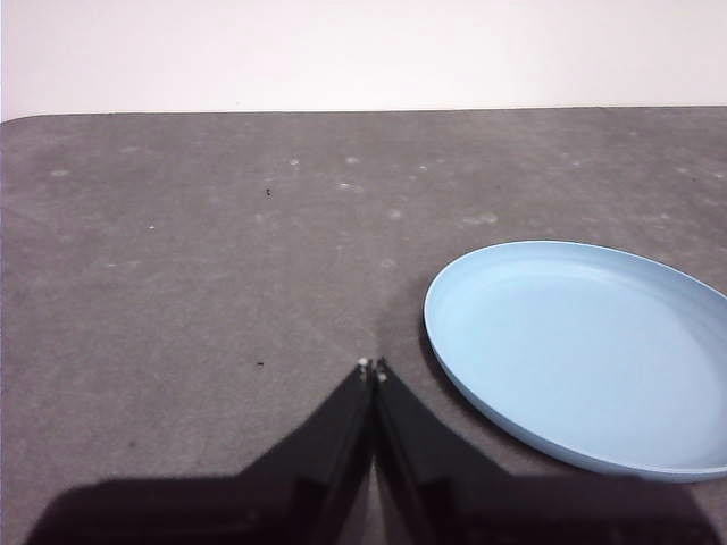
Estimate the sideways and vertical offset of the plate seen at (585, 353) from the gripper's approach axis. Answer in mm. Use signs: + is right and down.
130, 85
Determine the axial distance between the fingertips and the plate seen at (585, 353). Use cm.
16.4
